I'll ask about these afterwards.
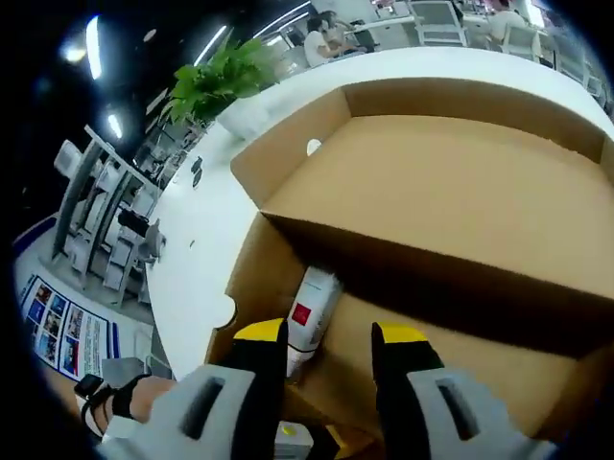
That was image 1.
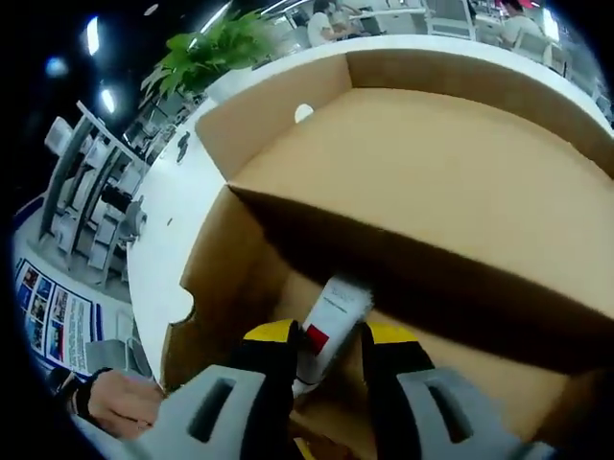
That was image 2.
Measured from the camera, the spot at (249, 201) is 12.1 centimetres away.
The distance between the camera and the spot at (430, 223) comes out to 6.1 centimetres.
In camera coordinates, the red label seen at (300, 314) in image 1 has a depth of 17.0 centimetres.
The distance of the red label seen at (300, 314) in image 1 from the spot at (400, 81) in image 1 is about 26.2 centimetres.
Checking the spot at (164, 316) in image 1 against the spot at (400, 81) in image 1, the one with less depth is the spot at (400, 81) in image 1.
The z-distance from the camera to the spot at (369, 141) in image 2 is 9.7 centimetres.
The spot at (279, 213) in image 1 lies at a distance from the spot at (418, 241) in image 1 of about 9.7 centimetres.
